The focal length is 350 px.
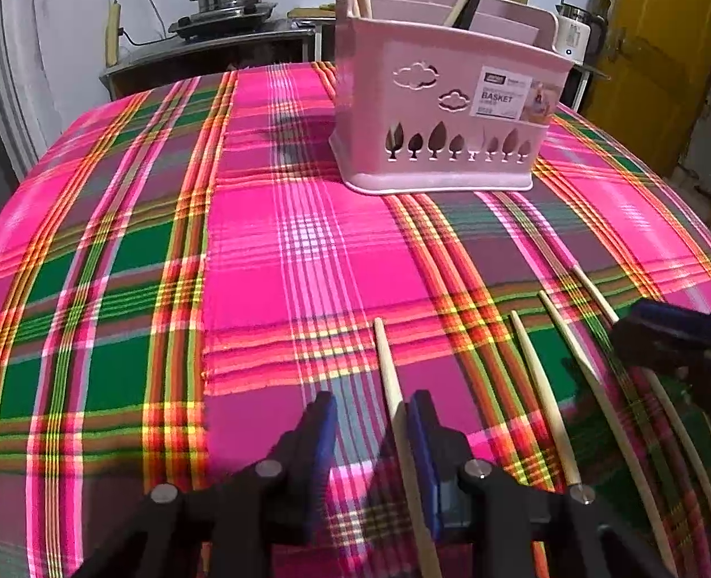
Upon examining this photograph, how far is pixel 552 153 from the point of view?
0.291 meters

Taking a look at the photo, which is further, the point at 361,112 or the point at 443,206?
the point at 443,206

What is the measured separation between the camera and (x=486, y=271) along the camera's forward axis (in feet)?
0.574

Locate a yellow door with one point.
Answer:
[667, 45]

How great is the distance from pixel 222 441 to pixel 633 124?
6.316ft

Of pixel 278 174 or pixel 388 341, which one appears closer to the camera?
pixel 388 341

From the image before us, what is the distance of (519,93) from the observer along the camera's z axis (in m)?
0.177

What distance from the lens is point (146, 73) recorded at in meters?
0.944

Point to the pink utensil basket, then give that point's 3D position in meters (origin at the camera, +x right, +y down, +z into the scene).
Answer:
[445,108], at (0.051, -0.108, 0.183)

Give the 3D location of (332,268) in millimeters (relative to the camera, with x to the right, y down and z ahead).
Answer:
(-11, -10, 171)

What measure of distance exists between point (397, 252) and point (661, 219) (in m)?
0.290

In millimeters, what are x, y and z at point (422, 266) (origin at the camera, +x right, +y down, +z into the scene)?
(34, -12, 175)

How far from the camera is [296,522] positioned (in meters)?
0.063

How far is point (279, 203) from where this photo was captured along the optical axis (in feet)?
0.671

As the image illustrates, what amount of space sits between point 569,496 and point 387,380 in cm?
8.3

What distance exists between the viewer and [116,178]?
9.20 inches

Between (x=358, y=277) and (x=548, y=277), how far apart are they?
0.351ft

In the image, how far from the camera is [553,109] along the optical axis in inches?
7.48

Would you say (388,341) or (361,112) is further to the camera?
(361,112)
